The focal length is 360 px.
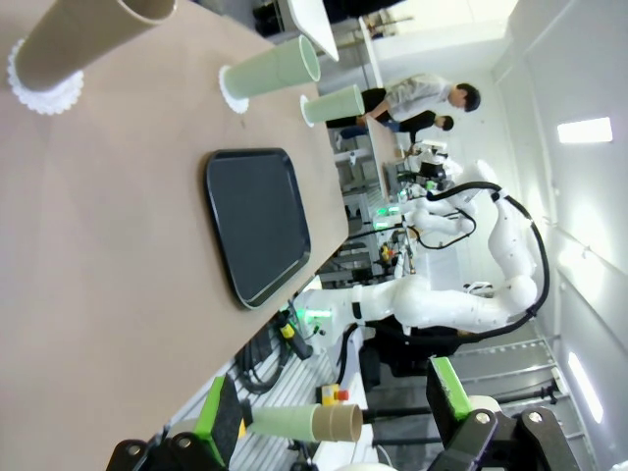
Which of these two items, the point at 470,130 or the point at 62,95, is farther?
the point at 470,130

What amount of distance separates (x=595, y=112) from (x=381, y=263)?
2.23 m

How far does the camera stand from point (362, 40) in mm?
3620

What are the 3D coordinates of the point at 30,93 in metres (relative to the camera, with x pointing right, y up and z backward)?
(-0.271, 0.142, -0.245)

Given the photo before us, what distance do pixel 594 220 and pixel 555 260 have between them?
105.3 cm

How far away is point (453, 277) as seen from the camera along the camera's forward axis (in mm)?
2468

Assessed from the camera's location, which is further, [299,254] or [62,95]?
[299,254]

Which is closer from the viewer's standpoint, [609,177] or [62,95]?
[62,95]

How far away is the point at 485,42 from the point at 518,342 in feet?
11.88

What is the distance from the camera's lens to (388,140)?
263.1 cm

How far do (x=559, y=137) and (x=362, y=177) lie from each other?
7.326 feet

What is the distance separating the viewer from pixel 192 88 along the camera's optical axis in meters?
0.50

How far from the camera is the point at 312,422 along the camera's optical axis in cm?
68.5

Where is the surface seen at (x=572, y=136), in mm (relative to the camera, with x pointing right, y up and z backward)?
(2404, 965, -2582)

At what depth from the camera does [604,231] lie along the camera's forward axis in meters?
2.33

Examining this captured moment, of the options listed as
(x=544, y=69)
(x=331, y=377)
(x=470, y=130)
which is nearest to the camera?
(x=331, y=377)

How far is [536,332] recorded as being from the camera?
3.92 m

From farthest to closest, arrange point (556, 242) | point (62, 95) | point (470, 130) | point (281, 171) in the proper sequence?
point (470, 130) → point (556, 242) → point (281, 171) → point (62, 95)

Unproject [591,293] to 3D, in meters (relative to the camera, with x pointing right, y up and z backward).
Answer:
(2.638, -0.497, -2.625)

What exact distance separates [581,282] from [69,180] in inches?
152.96

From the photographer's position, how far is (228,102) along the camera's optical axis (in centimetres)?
59.9

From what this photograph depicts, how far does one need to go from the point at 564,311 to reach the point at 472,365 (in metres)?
1.27

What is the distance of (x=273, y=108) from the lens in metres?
0.79
